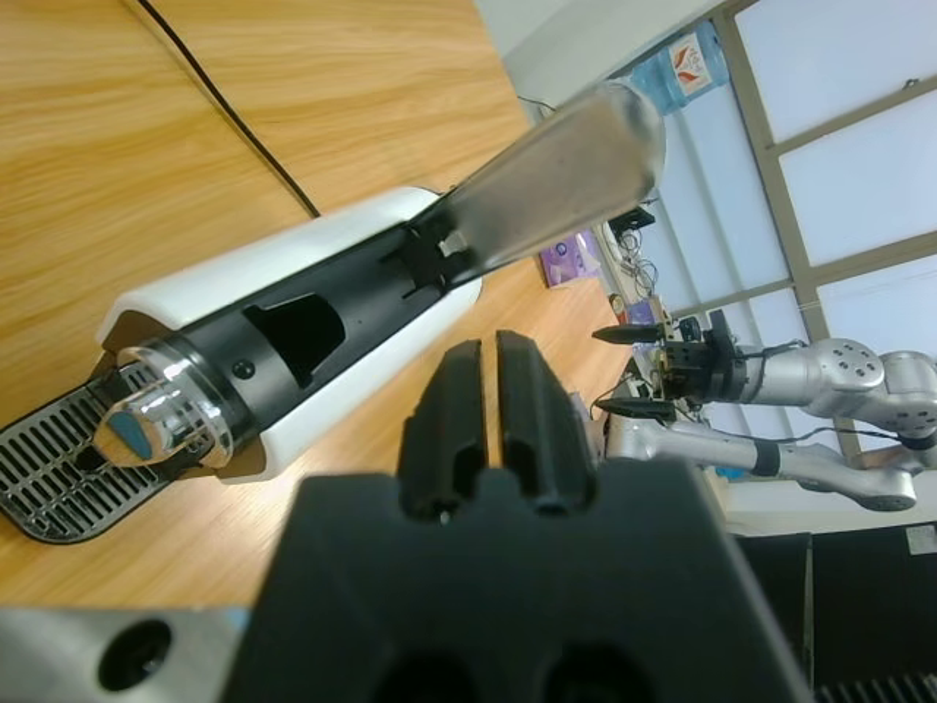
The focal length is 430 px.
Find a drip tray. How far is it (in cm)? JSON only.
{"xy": [63, 494], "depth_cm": 26.5}
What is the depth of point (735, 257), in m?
2.328
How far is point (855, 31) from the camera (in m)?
1.694
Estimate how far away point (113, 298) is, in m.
0.323
